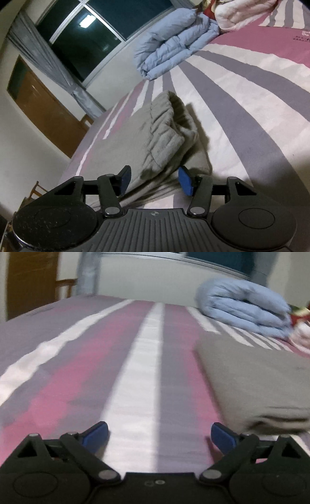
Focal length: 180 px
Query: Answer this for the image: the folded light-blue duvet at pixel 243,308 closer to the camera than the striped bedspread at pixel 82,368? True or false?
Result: false
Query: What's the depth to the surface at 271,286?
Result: about 142.7 cm
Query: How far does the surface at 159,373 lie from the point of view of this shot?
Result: about 27.0 cm
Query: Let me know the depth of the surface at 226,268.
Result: about 144.6 cm
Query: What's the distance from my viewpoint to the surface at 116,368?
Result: about 26.9 cm
